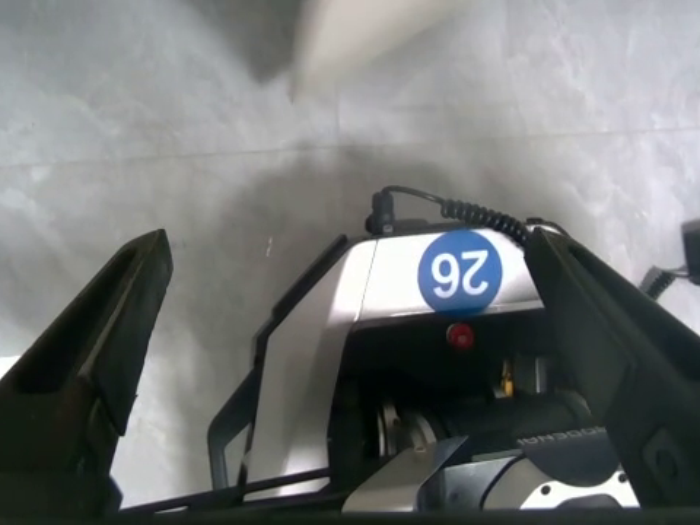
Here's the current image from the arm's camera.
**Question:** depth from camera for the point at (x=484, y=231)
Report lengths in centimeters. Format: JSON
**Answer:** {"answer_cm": 51.5}

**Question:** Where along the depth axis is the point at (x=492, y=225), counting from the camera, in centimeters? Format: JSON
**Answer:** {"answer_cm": 51.9}

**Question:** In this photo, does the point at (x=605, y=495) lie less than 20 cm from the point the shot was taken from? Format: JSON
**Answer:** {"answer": false}

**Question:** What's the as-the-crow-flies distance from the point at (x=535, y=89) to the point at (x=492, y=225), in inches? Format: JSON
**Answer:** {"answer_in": 15.4}

